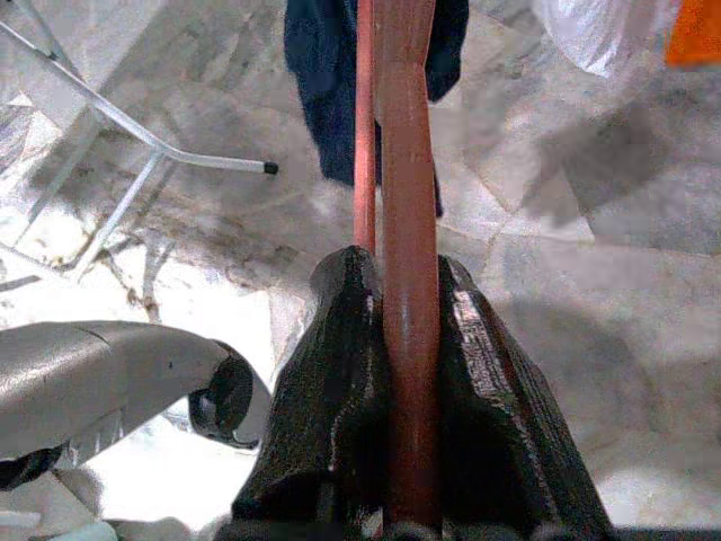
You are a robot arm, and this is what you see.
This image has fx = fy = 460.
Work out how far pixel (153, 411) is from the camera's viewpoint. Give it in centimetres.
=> 34.5
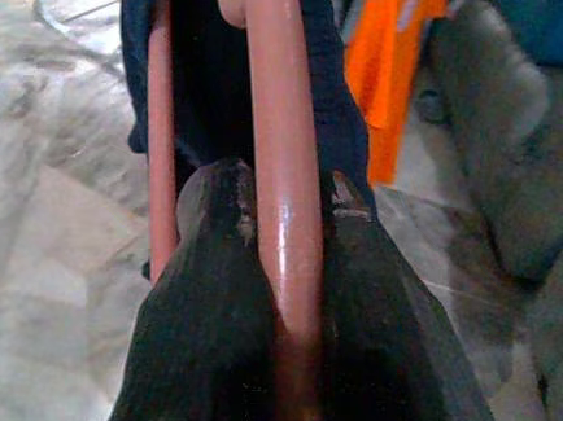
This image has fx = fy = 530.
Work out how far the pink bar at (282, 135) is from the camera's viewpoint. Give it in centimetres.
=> 7.1
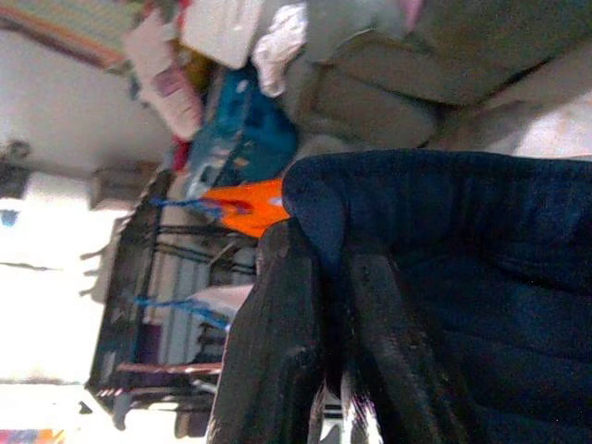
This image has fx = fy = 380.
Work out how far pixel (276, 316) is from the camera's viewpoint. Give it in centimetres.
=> 6.2
